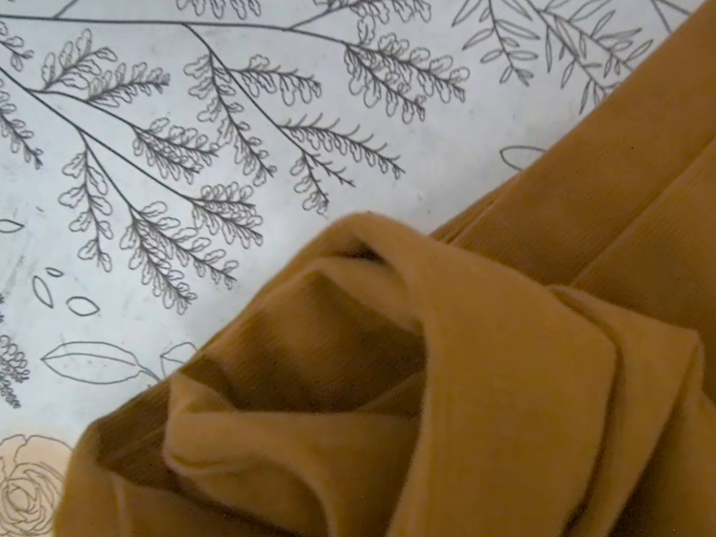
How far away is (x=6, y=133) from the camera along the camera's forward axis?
0.12 metres

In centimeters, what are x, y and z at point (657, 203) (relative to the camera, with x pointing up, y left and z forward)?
(1.1, -5.2, 8.9)

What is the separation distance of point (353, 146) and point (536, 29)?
3.8 cm

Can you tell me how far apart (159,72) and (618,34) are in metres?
0.08

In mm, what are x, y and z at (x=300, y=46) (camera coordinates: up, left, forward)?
(37, 9, 109)

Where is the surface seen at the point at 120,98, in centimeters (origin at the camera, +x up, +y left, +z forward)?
(2.9, 4.2, 11.8)

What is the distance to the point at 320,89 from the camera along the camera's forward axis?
0.354 ft

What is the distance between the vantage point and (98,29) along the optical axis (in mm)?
120

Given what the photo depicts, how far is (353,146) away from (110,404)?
2.60 inches

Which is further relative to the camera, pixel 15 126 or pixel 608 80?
pixel 15 126

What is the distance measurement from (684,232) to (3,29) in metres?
0.13

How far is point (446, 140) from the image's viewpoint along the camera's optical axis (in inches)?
3.99

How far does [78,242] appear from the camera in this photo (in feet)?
0.39

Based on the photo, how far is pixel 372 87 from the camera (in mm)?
105

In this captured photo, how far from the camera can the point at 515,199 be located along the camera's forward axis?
0.09m

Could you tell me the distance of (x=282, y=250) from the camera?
109mm

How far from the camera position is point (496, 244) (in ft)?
0.31

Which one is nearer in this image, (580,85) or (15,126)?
(580,85)

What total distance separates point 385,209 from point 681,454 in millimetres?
64

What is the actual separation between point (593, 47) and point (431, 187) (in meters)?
0.04

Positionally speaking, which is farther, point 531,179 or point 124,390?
point 124,390
